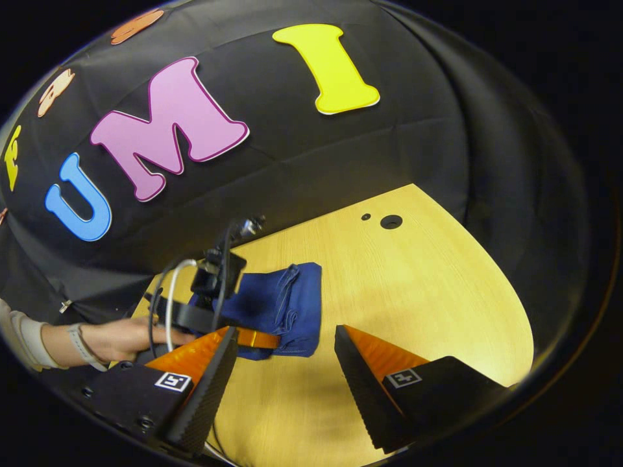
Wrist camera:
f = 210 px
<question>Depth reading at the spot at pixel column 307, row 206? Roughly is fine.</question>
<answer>Roughly 569 mm</answer>
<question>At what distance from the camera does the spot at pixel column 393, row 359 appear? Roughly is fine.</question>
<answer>Roughly 90 mm</answer>
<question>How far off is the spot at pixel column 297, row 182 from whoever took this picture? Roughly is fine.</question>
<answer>Roughly 506 mm</answer>
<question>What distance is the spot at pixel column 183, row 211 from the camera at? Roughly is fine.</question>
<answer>Roughly 498 mm</answer>
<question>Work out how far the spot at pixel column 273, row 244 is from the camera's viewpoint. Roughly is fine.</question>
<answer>Roughly 596 mm</answer>
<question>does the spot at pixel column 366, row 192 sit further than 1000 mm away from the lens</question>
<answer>No</answer>
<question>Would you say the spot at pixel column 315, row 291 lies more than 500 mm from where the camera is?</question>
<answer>No</answer>
